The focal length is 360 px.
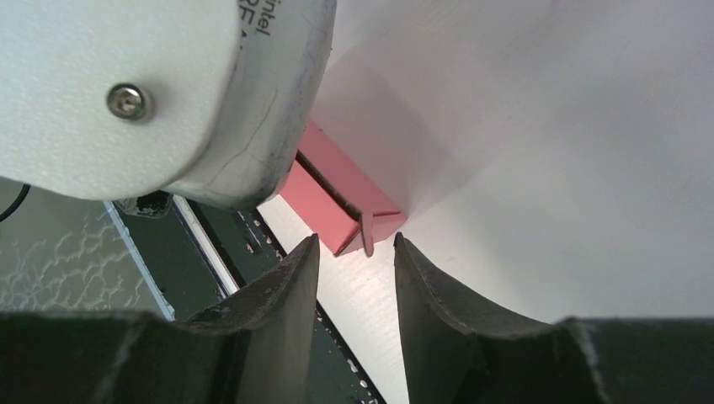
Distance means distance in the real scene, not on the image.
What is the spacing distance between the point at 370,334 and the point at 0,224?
17.20 inches

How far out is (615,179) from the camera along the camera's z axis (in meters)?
0.22

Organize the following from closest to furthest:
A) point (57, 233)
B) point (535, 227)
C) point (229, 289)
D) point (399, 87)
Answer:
point (535, 227), point (399, 87), point (229, 289), point (57, 233)

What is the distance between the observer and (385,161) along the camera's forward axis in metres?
0.26

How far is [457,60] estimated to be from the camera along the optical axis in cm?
24.9

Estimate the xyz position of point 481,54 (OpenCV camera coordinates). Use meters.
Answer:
(0.082, -0.100, 0.244)

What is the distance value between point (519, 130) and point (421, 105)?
6.8 cm

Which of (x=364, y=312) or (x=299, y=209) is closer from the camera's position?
(x=299, y=209)

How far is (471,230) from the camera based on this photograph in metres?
0.24

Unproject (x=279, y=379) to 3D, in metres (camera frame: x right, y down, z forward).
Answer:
(-0.016, 0.036, 0.074)

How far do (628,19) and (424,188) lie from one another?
0.16m

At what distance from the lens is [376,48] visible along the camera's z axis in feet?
0.88

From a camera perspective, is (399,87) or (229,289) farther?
(229,289)

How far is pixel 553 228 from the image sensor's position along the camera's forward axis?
227 millimetres

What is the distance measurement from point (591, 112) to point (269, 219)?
23.8 centimetres

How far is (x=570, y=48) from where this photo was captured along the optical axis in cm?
22.6

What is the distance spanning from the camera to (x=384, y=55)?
26.6cm

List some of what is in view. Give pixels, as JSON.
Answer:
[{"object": "white rounded housing", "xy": [152, 93]}]
